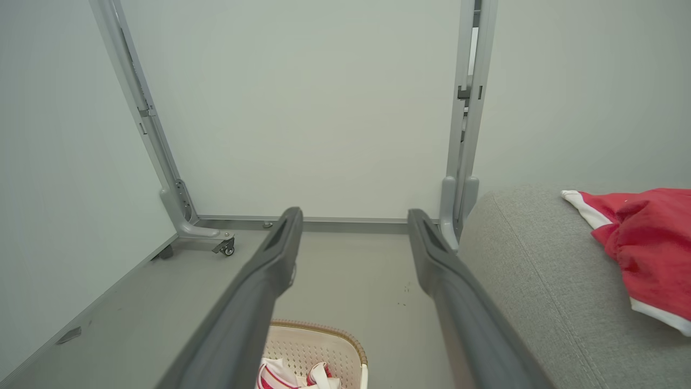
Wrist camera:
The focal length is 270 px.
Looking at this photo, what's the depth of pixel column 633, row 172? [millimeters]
~711 millimeters
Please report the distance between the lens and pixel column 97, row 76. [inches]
~25.9 inches
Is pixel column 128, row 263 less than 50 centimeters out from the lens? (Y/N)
N
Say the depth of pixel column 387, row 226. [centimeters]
~99.7 centimeters
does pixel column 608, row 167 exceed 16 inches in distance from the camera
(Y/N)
Y
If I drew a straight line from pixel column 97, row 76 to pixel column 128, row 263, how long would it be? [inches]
~20.3 inches
